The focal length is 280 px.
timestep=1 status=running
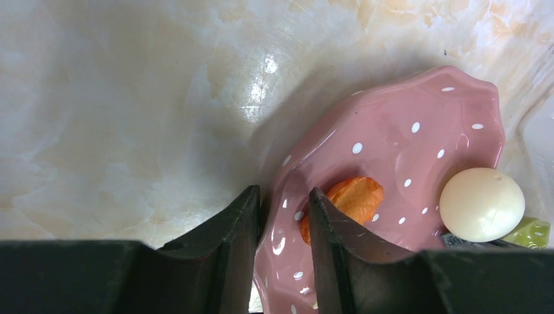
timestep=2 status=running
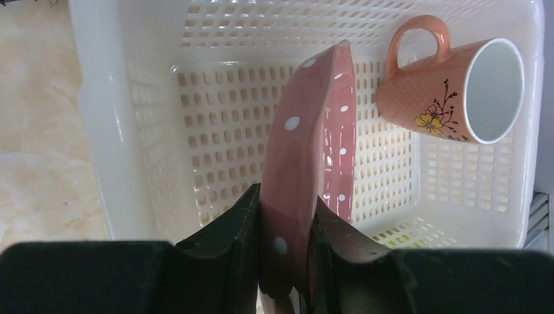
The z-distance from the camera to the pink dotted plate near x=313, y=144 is 10.6 cm.
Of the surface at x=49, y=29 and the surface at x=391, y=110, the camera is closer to the surface at x=49, y=29.
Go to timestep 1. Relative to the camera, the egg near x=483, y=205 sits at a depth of 18.5 cm.
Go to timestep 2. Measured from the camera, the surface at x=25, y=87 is 17.6 cm away.
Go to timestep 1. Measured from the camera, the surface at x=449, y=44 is 16.5 cm away.
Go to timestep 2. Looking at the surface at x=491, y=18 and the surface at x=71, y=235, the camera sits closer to the surface at x=71, y=235.
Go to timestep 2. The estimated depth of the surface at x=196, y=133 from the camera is 22.3 cm.
